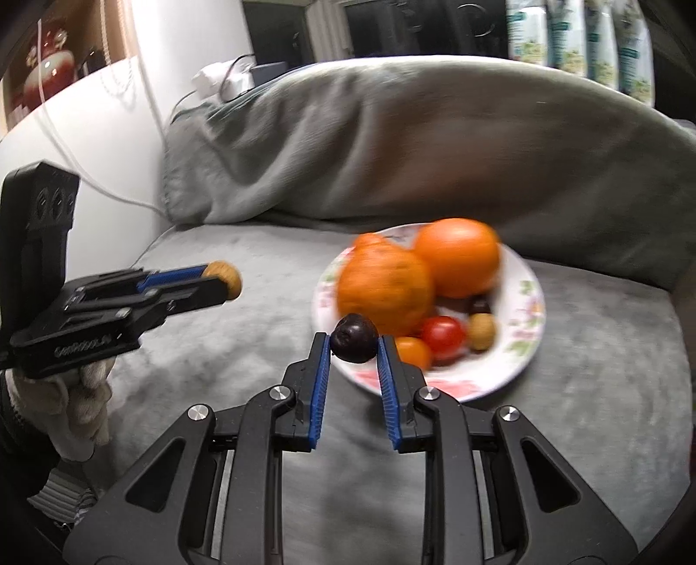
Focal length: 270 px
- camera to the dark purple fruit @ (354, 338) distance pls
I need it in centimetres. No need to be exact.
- Approximately 12 centimetres.
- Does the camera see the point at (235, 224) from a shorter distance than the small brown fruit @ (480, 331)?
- No.
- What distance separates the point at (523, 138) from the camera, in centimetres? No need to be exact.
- Approximately 17 centimetres.
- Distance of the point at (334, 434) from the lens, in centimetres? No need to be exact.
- Approximately 16 centimetres.
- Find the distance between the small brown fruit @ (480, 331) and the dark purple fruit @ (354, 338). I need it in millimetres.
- Approximately 102 millimetres.
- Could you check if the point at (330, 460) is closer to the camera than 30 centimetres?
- Yes.
